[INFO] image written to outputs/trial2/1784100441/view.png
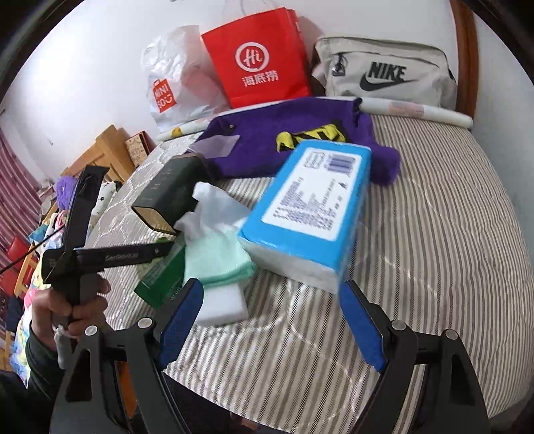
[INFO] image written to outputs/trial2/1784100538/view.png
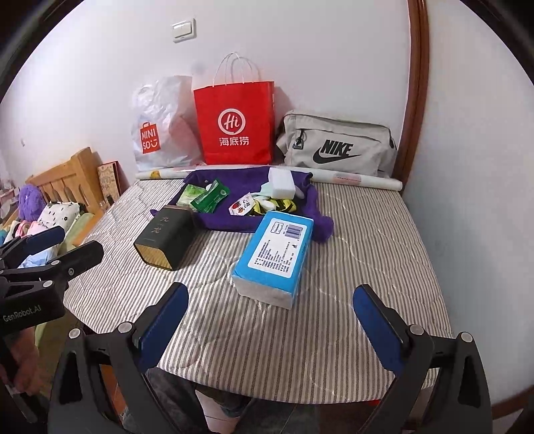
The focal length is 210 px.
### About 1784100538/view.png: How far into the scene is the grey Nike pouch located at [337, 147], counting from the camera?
Looks like 0.537 m.

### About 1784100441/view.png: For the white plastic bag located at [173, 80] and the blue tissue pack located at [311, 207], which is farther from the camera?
I'd go with the white plastic bag.

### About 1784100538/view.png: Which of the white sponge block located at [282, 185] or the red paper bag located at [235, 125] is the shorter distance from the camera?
The white sponge block, by the look of it.

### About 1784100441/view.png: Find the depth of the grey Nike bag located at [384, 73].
Close to 0.300 m.

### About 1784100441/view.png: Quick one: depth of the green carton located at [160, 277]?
The depth is 0.207 m.

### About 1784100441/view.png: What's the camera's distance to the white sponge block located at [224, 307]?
That's 0.168 m.

